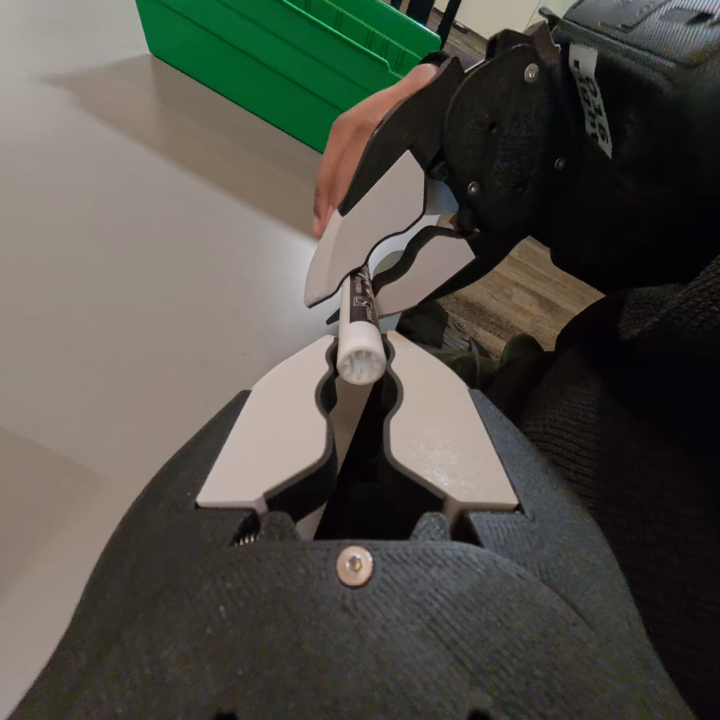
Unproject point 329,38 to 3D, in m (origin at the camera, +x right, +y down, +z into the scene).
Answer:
(-0.026, -0.281, 0.264)

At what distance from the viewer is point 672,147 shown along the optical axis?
7.5 cm

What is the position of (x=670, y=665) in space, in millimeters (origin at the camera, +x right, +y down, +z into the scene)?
(129, 127, 125)

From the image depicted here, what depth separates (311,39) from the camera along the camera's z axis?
27.0 centimetres

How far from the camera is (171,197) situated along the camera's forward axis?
243 mm

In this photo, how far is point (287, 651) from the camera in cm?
4.1

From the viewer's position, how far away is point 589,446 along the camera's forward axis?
186mm

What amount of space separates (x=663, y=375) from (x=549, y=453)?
0.080m

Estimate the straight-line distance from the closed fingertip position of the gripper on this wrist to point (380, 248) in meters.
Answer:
0.181

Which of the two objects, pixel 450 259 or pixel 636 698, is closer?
pixel 636 698

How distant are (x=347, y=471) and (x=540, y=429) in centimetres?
13.0

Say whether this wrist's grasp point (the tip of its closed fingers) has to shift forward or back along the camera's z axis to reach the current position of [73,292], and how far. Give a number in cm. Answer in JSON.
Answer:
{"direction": "forward", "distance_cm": 3.6}

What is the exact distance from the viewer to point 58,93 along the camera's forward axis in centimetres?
26.1

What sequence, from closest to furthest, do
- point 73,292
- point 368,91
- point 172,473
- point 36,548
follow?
1. point 172,473
2. point 36,548
3. point 73,292
4. point 368,91

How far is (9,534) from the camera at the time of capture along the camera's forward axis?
12.3 cm

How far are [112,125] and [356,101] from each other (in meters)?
0.219

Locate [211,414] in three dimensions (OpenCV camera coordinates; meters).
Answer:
(-0.084, 0.031, 0.171)

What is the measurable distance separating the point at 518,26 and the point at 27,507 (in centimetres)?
623.1

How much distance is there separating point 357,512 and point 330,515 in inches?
0.61

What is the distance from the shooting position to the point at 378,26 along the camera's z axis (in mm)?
392

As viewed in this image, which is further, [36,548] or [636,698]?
[36,548]

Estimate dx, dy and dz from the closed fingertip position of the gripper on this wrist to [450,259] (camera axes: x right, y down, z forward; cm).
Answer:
(5.1, -4.6, 2.1)

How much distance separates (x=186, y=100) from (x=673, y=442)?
49.6 centimetres

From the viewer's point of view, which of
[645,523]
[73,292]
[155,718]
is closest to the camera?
[155,718]

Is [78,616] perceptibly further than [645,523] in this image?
No

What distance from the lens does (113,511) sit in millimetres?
137

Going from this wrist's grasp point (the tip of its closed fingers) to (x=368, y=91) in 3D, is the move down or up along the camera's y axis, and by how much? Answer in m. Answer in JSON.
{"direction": "up", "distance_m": 0.242}
